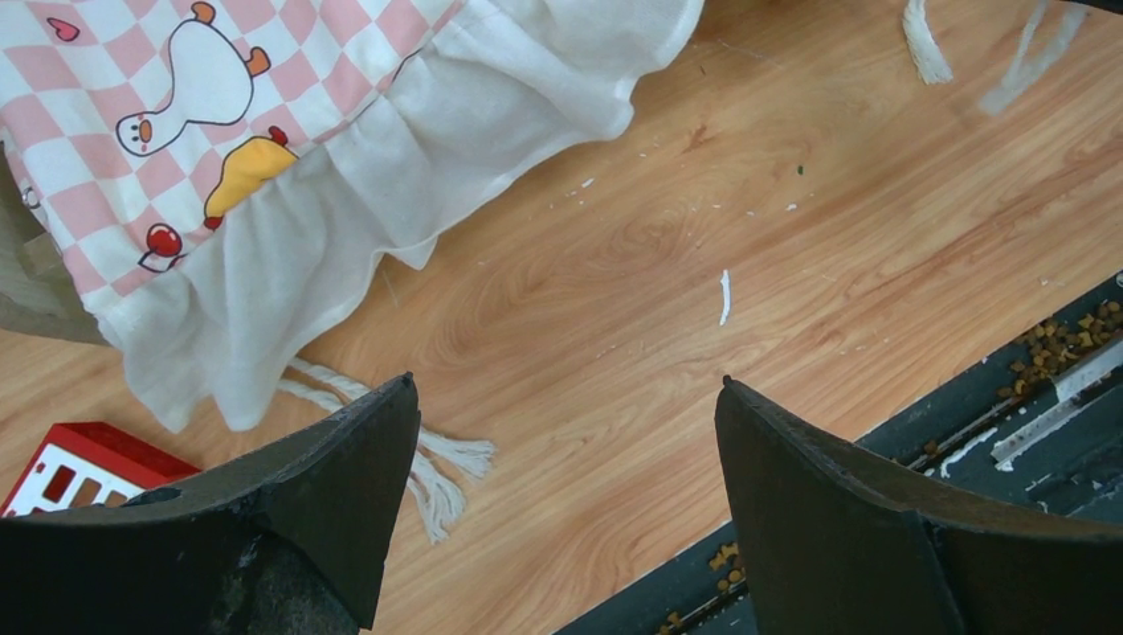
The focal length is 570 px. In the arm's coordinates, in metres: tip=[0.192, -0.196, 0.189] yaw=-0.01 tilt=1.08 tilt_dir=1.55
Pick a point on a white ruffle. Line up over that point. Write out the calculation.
White ruffle: at (513, 89)
Where the gripper would land: (557, 411)
Error right in the picture: about -0.022 m
Error up in the picture: about 0.130 m
Picture right, in the arm's axes = (cos(yaw), sin(yaw)) = (cos(-0.01), sin(-0.01)) = (1.000, -0.010)
Picture up, in the arm's axes = (-sin(yaw), cos(yaw)) = (0.010, 1.000)
Move = error right * picture right + error up * picture up = -0.022 * (1.000, -0.010) + 0.130 * (0.010, 1.000) = (-0.021, 0.130) m
New position = tip + move = (0.192, -0.196) + (-0.021, 0.130) = (0.171, -0.066) m
Distance to move = sqrt((-0.021)^2 + 0.130^2) = 0.132 m
Already lined up (within 0.02 m)? 0.132 >= 0.02, so no
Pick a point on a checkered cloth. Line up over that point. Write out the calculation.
Checkered cloth: at (96, 56)
Where the gripper would land: (557, 411)
Error right in the picture: about -0.178 m
Error up in the picture: about 0.126 m
Picture right, in the arm's axes = (cos(yaw), sin(yaw)) = (cos(-0.01), sin(-0.01)) = (1.000, -0.010)
Picture up, in the arm's axes = (-sin(yaw), cos(yaw)) = (0.010, 1.000)
Move = error right * picture right + error up * picture up = -0.178 * (1.000, -0.010) + 0.126 * (0.010, 1.000) = (-0.177, 0.128) m
New position = tip + move = (0.192, -0.196) + (-0.177, 0.128) = (0.015, -0.068) m
Distance to move = sqrt((-0.177)^2 + 0.128^2) = 0.218 m
Already lined up (within 0.02 m)? 0.218 >= 0.02, so no
